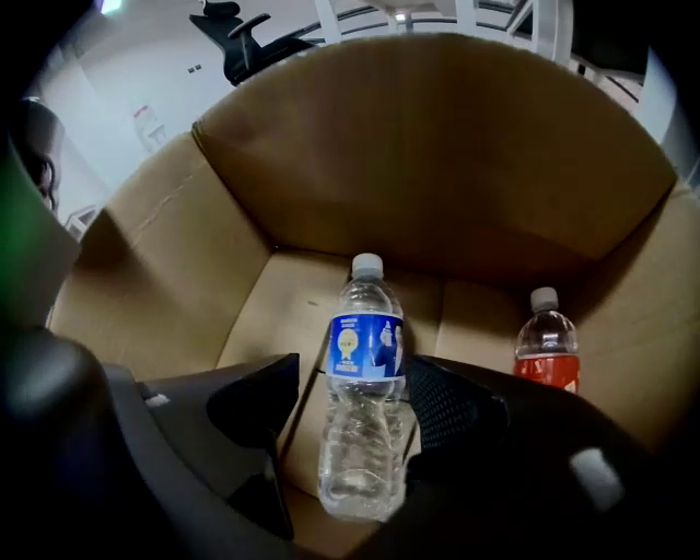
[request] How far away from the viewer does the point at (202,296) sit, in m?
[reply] 0.168 m
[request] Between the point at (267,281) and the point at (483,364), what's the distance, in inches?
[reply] 11.8 in
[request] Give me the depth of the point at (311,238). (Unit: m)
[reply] 0.211 m
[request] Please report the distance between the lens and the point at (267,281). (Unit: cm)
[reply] 23.7 cm
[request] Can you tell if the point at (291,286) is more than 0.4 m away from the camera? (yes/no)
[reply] no
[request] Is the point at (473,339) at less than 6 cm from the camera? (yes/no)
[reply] no
